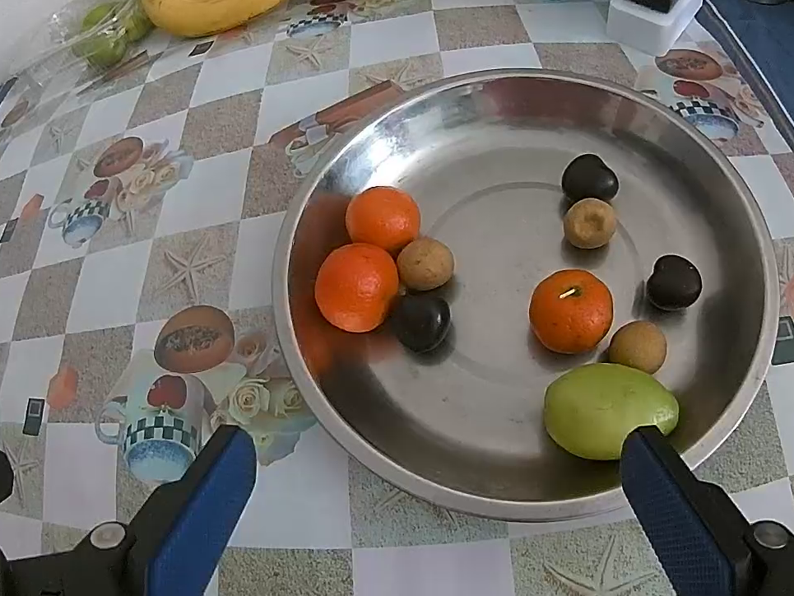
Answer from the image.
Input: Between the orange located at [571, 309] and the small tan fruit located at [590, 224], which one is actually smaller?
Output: small tan fruit
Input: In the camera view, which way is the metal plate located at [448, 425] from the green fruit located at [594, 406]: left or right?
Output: left
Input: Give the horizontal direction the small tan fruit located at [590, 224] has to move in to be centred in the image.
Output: left
